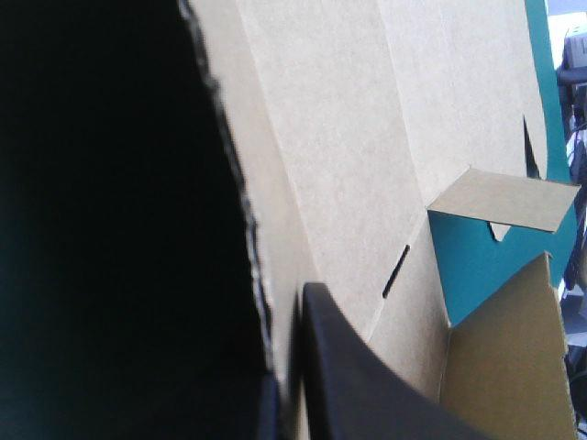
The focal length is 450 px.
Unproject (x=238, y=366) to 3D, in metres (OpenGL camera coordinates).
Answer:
(-0.009, -0.029, -0.079)

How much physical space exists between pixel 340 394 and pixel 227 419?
0.057 ft

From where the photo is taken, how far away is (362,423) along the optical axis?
6.1 centimetres

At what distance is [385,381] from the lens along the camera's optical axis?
73 mm

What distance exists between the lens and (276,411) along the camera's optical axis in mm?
67

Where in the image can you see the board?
(348, 137)

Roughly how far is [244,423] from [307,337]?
34 millimetres

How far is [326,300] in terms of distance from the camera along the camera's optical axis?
104 millimetres

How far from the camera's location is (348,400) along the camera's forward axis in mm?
67

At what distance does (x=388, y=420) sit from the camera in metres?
0.061

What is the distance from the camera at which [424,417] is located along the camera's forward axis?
2.44 inches

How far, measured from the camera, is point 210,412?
6.5 cm

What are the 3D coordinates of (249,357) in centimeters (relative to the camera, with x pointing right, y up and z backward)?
(-0.7, -2.9, -8.1)

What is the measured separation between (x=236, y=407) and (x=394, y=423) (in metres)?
0.022
